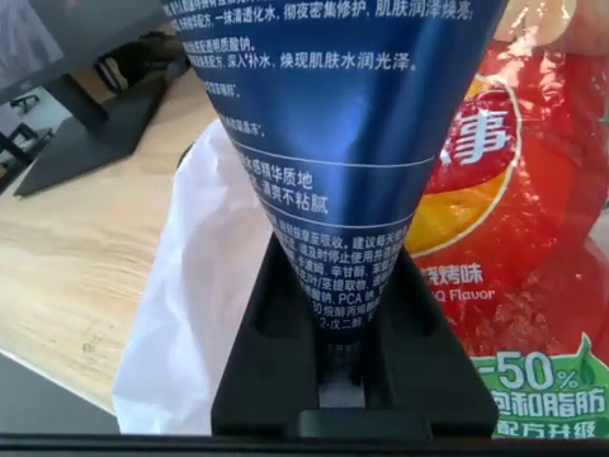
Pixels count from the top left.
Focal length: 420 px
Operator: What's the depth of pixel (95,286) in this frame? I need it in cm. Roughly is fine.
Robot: 39 cm.
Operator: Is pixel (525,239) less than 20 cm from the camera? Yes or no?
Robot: Yes.
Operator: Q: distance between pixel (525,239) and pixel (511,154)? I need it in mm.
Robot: 27 mm.
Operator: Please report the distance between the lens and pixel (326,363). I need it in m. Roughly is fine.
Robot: 0.09 m.
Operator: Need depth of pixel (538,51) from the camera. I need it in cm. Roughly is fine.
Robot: 14 cm.
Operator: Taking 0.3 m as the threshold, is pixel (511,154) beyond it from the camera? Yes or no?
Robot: No.
